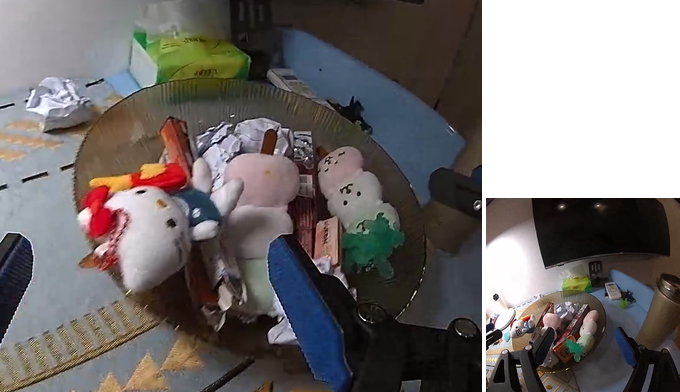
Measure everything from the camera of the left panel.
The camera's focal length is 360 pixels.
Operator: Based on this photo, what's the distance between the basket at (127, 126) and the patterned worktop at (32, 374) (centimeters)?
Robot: 20.6
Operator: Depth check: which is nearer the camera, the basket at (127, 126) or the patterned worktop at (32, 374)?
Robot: patterned worktop
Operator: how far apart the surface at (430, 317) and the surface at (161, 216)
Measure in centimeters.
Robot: 27.7
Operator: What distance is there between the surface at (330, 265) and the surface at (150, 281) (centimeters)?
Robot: 12.0
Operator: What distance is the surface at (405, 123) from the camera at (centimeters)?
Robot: 46.7
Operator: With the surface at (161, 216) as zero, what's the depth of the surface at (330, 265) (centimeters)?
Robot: 5.4
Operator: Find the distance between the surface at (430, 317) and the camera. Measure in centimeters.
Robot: 29.9
